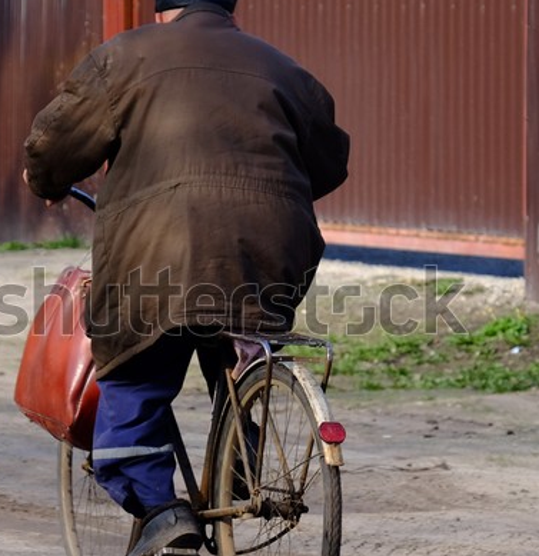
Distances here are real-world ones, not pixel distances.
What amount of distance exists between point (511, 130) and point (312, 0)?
310 cm

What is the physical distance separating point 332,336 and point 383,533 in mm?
9531

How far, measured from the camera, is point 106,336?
416 inches

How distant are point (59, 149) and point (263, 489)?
43.3 inches

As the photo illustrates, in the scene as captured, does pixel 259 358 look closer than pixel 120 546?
Yes

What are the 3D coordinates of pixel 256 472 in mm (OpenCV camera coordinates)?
(-35, 525, 10300)

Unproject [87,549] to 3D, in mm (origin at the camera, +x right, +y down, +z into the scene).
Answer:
(-588, 879, 12330)

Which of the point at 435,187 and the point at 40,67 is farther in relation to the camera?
the point at 40,67

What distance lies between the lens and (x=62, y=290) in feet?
38.6

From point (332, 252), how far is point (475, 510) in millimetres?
14372

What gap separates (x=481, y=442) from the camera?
17.4 metres

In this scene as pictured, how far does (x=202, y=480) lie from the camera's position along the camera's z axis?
10900 mm

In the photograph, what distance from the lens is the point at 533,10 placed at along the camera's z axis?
23365 millimetres

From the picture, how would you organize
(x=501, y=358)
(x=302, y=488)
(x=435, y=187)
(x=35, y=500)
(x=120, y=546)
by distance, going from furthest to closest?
1. (x=435, y=187)
2. (x=501, y=358)
3. (x=35, y=500)
4. (x=120, y=546)
5. (x=302, y=488)

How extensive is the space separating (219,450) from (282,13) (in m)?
17.5

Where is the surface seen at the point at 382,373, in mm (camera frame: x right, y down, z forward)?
(632, 536, 21348)

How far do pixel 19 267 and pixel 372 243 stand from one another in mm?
2642

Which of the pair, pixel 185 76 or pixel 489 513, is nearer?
pixel 185 76

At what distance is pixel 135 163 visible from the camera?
34.1ft

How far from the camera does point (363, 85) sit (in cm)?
2680

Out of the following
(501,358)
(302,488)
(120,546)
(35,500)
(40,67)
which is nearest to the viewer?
(302,488)

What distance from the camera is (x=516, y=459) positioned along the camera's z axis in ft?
54.2

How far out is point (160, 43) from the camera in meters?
10.4
